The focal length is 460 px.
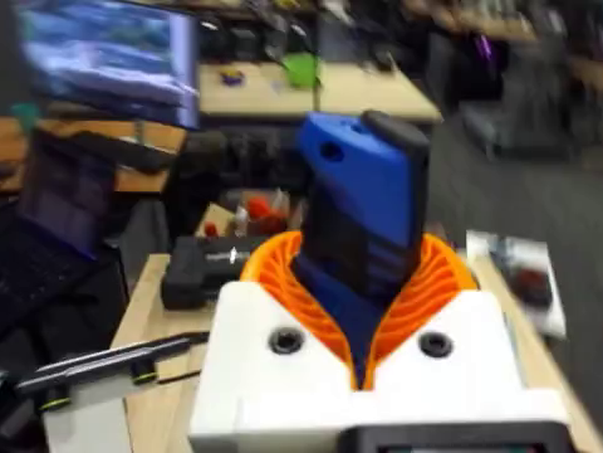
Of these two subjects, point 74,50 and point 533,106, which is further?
point 533,106

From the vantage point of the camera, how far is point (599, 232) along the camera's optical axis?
2994 millimetres

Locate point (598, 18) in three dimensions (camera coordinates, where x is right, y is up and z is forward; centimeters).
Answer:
(229.5, 161.4, 332.7)

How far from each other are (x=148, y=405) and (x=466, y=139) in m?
4.347

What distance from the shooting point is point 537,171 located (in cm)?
380.9

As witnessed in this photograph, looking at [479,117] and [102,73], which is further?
[479,117]

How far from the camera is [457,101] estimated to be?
4659mm

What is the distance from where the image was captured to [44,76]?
70.89 inches

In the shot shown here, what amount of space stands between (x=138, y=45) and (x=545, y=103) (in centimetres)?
354.9

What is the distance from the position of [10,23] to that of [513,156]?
3769 mm

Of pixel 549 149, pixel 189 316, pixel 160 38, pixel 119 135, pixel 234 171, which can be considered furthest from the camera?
pixel 549 149

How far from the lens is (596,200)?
3.387 meters

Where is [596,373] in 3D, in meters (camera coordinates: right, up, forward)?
(1.335, -0.666, 1.975)

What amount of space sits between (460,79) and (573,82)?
1150mm

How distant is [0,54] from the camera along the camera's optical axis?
284.1 cm

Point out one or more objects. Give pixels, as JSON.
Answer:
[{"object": "blue screwdriver", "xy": [361, 208]}]

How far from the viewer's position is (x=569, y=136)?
12.644ft

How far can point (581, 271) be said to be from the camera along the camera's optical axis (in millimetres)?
2617
